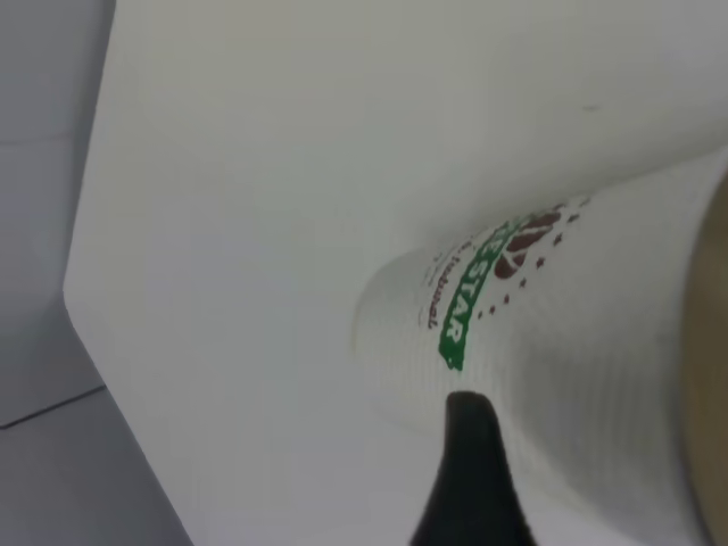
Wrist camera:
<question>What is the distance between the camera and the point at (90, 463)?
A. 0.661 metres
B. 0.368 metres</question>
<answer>A</answer>
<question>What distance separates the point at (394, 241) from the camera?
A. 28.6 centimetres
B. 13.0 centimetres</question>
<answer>A</answer>
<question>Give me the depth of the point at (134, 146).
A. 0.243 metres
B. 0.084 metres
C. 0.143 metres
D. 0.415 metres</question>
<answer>D</answer>
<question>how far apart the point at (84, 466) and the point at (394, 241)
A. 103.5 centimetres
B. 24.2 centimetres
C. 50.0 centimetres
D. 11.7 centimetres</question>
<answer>C</answer>
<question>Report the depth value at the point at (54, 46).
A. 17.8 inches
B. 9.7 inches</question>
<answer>A</answer>
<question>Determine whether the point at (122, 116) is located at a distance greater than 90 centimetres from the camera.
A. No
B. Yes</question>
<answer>A</answer>
